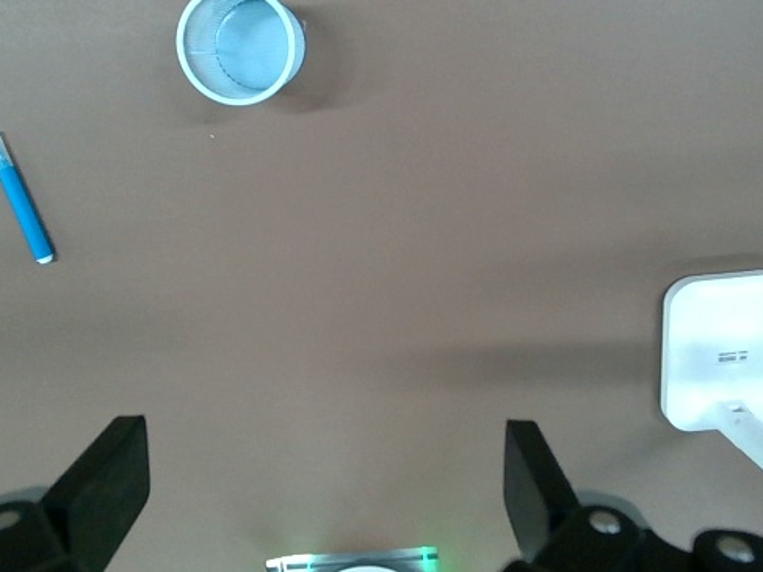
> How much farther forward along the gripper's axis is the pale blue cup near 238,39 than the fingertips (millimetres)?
Looks like 402 mm.
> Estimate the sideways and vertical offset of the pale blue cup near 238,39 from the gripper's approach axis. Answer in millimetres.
It's 106 mm to the left and 170 mm up in the gripper's frame.
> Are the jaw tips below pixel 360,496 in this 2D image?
No.
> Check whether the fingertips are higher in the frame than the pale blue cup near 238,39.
No.
